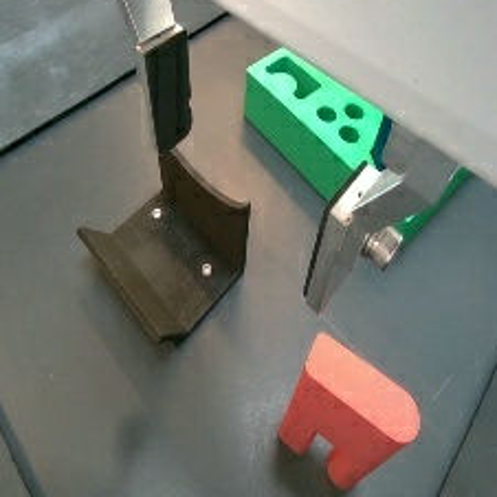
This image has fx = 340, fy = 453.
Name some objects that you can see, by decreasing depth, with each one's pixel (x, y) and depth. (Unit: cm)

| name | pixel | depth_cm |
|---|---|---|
| green block with holes | [326, 130] | 36.3 |
| black plastic bracket | [183, 249] | 34.6 |
| red block | [366, 416] | 18.3 |

